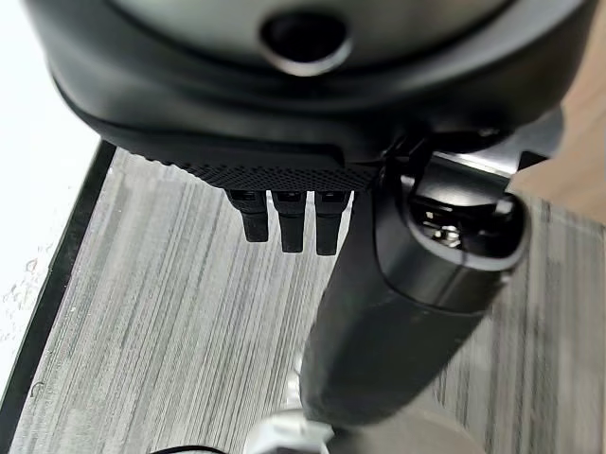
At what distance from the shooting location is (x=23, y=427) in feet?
1.948

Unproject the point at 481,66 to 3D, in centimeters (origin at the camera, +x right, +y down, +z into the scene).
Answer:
(2.5, -2.6, 4.4)

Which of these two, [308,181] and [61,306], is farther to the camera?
[61,306]

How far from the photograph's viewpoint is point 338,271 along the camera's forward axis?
0.259 ft

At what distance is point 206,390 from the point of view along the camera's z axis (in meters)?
0.589

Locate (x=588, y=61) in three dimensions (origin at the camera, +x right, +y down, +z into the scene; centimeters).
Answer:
(33.1, -21.5, 34.8)

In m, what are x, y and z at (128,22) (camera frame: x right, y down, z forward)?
(-0.027, -0.031, 0.041)

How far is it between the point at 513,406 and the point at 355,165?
66.8cm

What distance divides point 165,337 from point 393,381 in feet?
2.176

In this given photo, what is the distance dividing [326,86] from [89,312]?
2.664ft

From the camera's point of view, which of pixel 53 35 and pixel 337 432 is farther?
pixel 337 432

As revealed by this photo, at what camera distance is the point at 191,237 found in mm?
678

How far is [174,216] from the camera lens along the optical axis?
695 mm

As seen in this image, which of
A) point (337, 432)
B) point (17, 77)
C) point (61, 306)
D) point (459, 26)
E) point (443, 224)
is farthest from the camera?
point (61, 306)

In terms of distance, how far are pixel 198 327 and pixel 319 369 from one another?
0.602 metres

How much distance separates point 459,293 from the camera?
5.6 centimetres

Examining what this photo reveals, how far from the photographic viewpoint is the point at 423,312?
0.197 feet

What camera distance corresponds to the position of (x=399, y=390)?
3.50 inches

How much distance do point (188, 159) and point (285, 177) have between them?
2.4cm

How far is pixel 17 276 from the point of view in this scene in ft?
1.909

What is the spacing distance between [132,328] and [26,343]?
0.219 meters

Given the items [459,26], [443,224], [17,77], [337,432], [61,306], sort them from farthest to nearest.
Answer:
[61,306] → [17,77] → [337,432] → [443,224] → [459,26]

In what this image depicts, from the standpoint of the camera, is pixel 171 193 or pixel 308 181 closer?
pixel 308 181
